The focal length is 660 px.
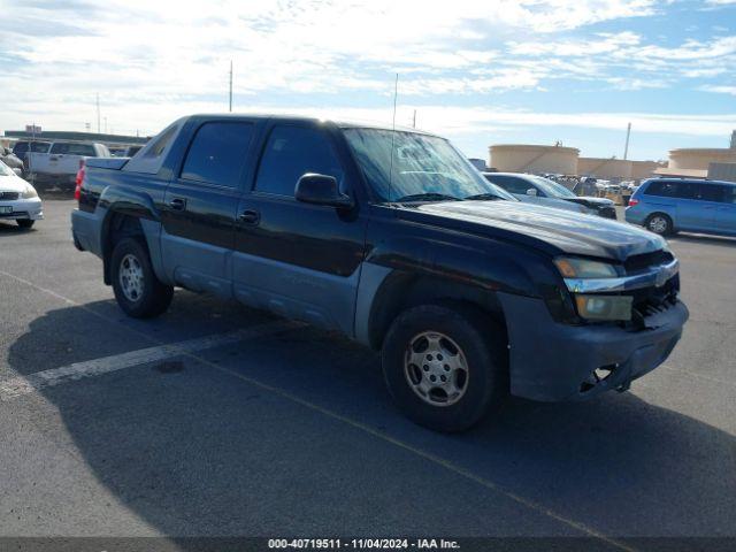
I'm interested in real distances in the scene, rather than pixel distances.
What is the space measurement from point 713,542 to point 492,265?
1.67 m

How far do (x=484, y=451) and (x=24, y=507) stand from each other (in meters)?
2.39

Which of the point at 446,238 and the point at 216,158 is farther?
the point at 216,158

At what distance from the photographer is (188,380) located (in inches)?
187

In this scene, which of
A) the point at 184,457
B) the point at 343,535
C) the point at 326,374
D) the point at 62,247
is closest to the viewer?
the point at 343,535

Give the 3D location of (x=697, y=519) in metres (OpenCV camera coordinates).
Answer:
(1.59, 1.17, 3.21)

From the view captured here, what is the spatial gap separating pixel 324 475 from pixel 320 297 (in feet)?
4.59

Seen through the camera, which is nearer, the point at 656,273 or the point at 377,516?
the point at 377,516

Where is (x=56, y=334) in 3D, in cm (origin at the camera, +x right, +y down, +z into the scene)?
(-265, 49, 565)

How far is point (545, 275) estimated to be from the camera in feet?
11.5

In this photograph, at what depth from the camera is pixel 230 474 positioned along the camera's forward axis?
3.43 metres

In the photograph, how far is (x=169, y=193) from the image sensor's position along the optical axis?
566 cm

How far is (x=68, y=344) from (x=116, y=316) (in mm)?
942

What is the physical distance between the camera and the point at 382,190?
14.4ft

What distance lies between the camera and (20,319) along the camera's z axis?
6066mm

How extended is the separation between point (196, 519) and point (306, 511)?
502 mm

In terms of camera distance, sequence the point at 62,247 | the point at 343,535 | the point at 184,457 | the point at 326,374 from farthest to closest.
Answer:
the point at 62,247 → the point at 326,374 → the point at 184,457 → the point at 343,535

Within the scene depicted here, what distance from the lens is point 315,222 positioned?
4.52 metres

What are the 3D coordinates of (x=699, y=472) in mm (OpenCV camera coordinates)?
(1853, 1095, 3709)

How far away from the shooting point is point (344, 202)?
4246 millimetres

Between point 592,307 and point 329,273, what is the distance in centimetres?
173

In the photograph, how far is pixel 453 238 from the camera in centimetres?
384

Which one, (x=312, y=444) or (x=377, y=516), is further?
(x=312, y=444)
